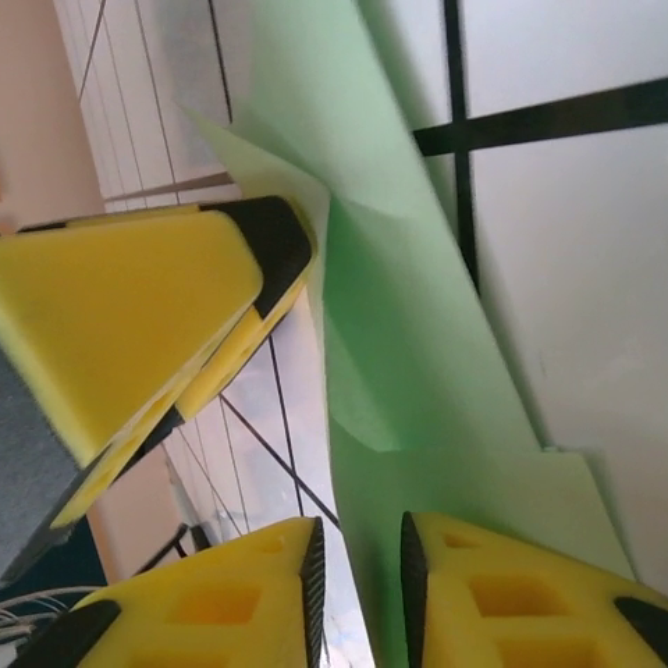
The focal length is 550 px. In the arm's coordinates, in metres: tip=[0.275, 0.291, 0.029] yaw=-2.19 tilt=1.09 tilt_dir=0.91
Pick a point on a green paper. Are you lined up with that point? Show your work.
Green paper: at (430, 432)
Where the gripper would land if lowered vertically: (421, 519)
Error right in the picture ≈ -0.002 m
Error up in the picture ≈ 0.017 m
Picture right, in the arm's axes = (cos(yaw), sin(yaw)) = (cos(-2.19), sin(-2.19)) = (-0.580, -0.814)
Picture up, in the arm's axes = (-sin(yaw), cos(yaw)) = (0.814, -0.580)
Move = error right · picture right + error up · picture up = -0.002 · (-0.580, -0.814) + 0.017 · (0.814, -0.580) = (0.015, -0.008) m
Target = tip + move = (0.275, 0.291) + (0.015, -0.008) = (0.290, 0.283) m
Distance to move = √(0.015² + (-0.008)²) = 0.017 m
Lined up (within 0.02 m)? 0.017 < 0.02, so yes
